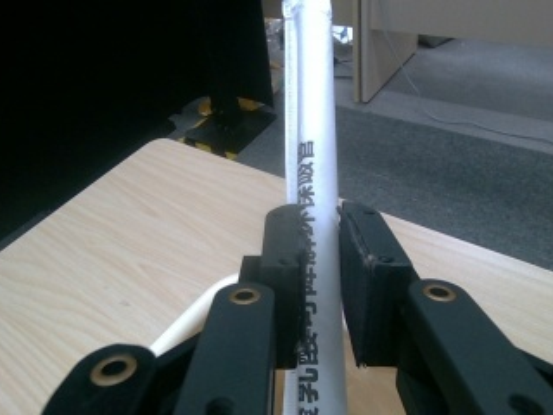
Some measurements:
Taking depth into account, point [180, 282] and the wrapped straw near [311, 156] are 279mm apart.
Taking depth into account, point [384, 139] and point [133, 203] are 1232mm apart.
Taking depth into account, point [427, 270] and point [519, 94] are 1634mm apart.
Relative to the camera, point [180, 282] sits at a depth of 354mm.
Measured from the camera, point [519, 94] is 1570mm away.
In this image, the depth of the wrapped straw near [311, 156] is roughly 107mm.
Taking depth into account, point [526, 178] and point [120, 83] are 1337mm apart.
